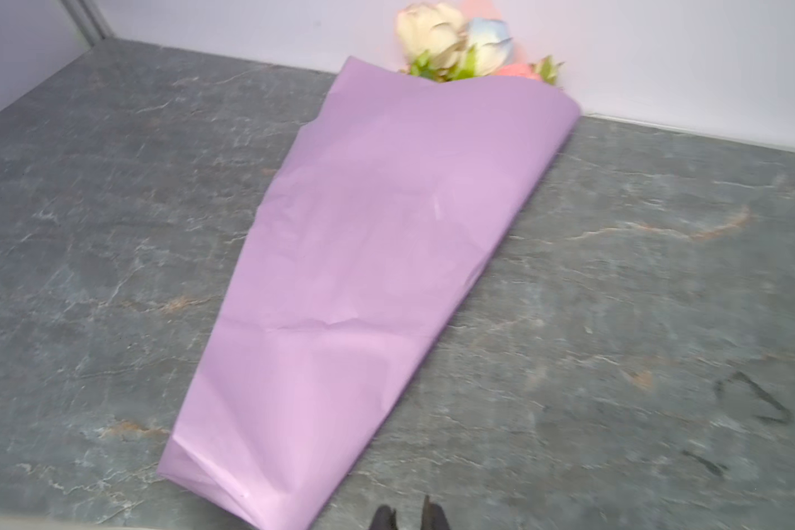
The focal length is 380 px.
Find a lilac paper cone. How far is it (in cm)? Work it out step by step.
Location: (407, 177)
Edge pixels: (204, 497), (466, 80)
Span in the image = √((466 − 204)² + (497 − 80)²) = 492 px
Physical span ≈ 39.8 cm
Depth = focal length × physical span ÷ span in the image = 380 × 39.8 ÷ 492 = 30.7 cm
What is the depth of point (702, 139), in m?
0.413
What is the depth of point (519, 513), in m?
0.236
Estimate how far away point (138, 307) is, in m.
0.326
